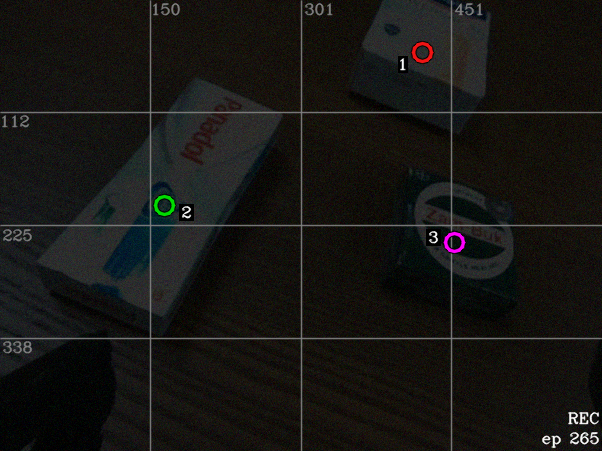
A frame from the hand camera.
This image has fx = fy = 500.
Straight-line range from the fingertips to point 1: 23.7 cm.
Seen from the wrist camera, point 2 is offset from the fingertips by 7.7 cm to the left.
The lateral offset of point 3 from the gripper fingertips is 4.8 cm to the right.
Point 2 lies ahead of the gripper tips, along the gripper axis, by 10.5 cm.
